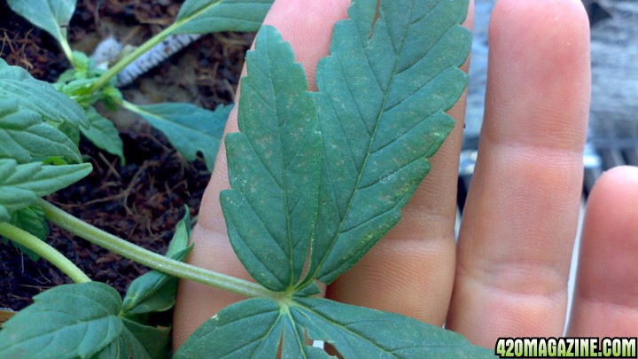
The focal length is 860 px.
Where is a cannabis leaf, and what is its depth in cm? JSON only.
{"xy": [272, 166], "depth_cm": 13.7}
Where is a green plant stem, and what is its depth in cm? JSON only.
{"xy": [151, 256], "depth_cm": 13.7}
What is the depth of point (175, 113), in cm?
17.6
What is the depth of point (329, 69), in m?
0.142
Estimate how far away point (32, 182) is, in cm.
12.2
